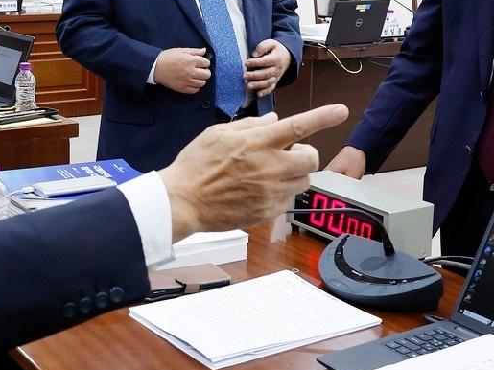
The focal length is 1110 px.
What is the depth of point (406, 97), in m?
1.864
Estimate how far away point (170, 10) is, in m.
2.156
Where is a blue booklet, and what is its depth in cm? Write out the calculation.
Position in the image: (62, 174)
Opposite edges: (8, 186), (137, 170)
Apparent size = √((137 − 8)² + (186 − 170)²) = 130 px
Physical size ≈ 22.2 cm
Distance from the camera = focal length × physical size ÷ apparent size = 1110 × 22.2 ÷ 130 = 189.6 cm
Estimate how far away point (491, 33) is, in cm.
172.4
